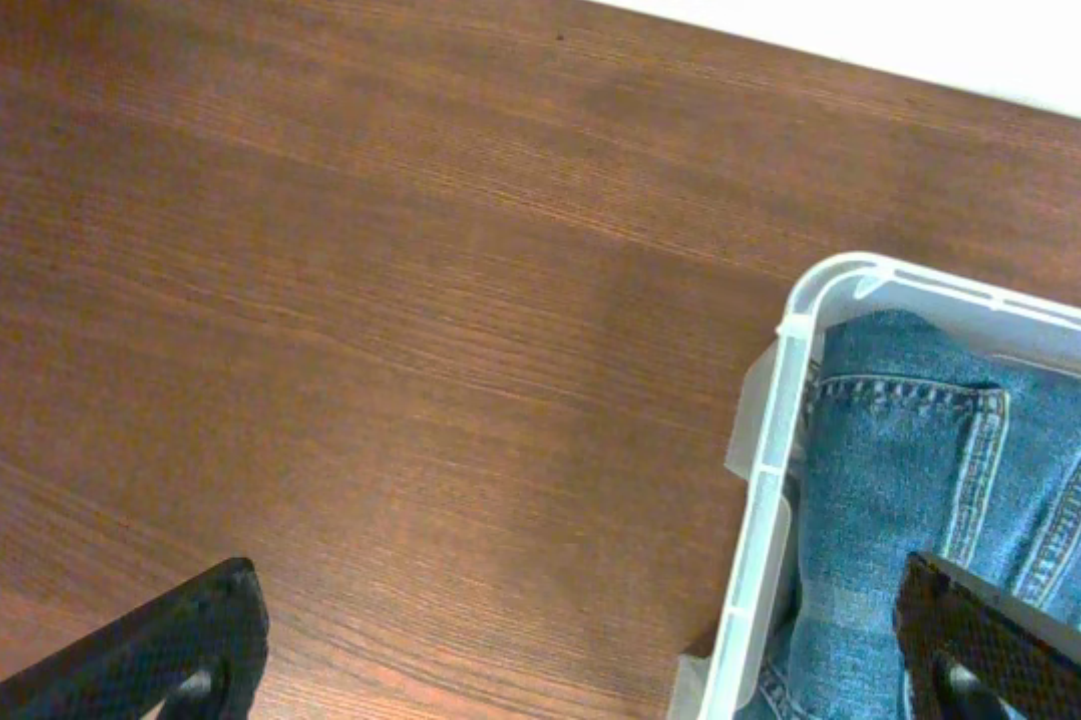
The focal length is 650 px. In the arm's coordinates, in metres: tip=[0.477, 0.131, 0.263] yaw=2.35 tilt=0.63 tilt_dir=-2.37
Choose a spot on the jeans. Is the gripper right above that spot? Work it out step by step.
Jeans: at (977, 462)
Spot straight below the gripper: (581, 504)
Gap right in the picture ≈ 0.148 m
Gap up in the picture ≈ 0.022 m
Picture right, in the arm's axes = (cos(yaw), sin(yaw)) = (cos(2.35), sin(2.35)) = (-0.703, 0.711)
Picture up, in the arm's axes = (-sin(yaw), cos(yaw)) = (-0.711, -0.703)
Move = gap right · picture right + gap up · picture up = 0.148 · (-0.703, 0.711) + 0.022 · (-0.711, -0.703) = (-0.120, 0.090) m
Target = tip + move = (0.477, 0.131) + (-0.120, 0.090) = (0.357, 0.221) m
Distance to move = √((-0.120)² + 0.090²) = 0.150 m
Lined up (within 0.02 m)? 0.150 ≥ 0.02, so no
